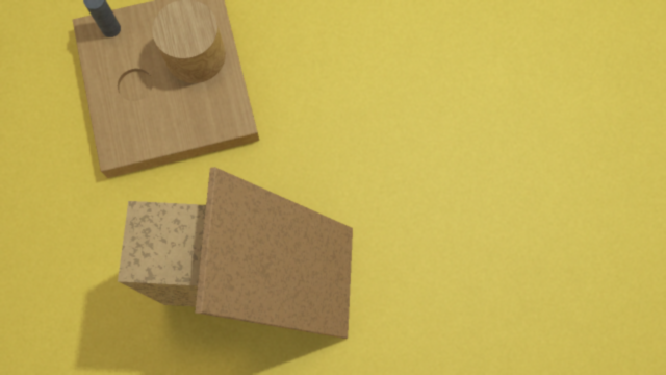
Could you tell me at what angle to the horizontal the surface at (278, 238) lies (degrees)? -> 60 deg.
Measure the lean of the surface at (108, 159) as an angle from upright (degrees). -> 90 deg.
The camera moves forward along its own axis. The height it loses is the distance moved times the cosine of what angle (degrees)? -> 16 deg.
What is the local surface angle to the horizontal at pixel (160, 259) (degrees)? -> 0 deg.
